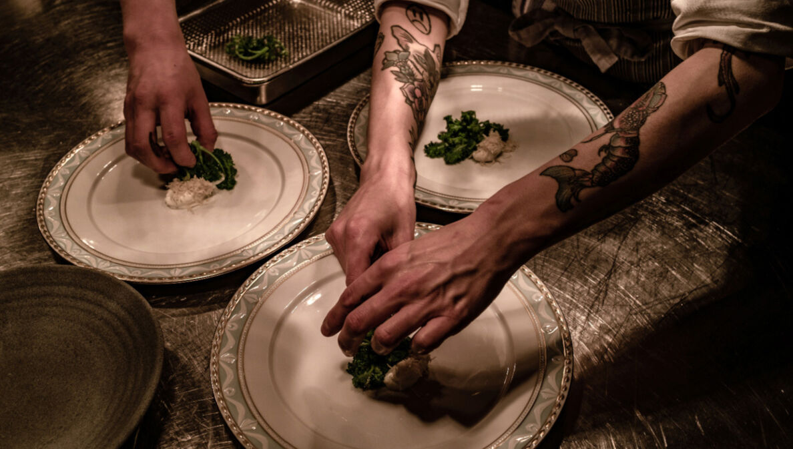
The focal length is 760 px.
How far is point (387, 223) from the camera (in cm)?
64.6
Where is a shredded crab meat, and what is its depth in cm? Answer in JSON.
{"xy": [189, 193], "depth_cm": 74.5}
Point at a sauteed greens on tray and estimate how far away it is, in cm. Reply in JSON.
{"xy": [256, 49], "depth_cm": 90.2}
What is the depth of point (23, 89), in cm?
93.1
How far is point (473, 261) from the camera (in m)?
0.58
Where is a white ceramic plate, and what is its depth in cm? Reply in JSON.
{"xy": [184, 239], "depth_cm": 72.0}
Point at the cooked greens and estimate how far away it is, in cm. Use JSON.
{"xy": [462, 137], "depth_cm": 78.7}
